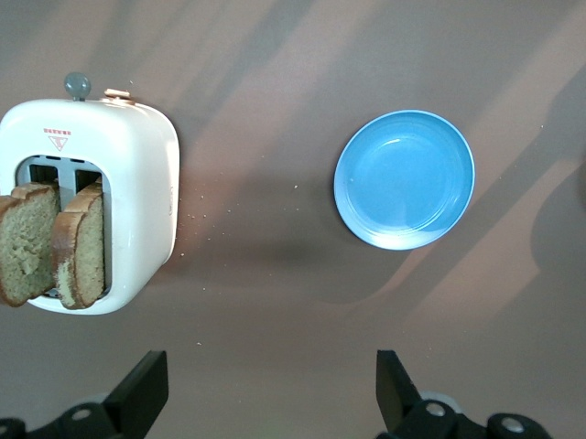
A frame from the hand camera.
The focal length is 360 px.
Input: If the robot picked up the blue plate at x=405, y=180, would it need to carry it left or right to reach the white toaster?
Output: left
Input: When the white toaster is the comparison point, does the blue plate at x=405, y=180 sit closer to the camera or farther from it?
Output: farther
